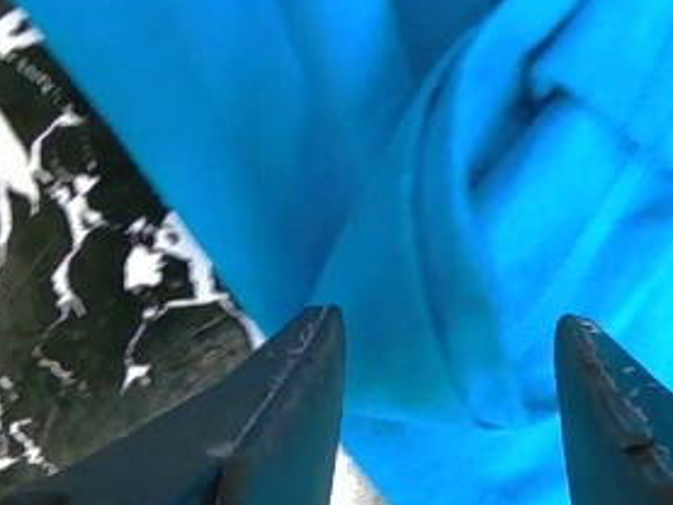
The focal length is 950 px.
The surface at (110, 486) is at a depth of 3 inches.
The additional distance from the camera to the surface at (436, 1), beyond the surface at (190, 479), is 4 inches.
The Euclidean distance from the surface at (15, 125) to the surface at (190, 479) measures 4 inches.
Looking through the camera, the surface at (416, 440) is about 7 inches away.
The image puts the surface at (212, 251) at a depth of 7 inches.
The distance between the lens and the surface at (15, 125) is 7 inches.
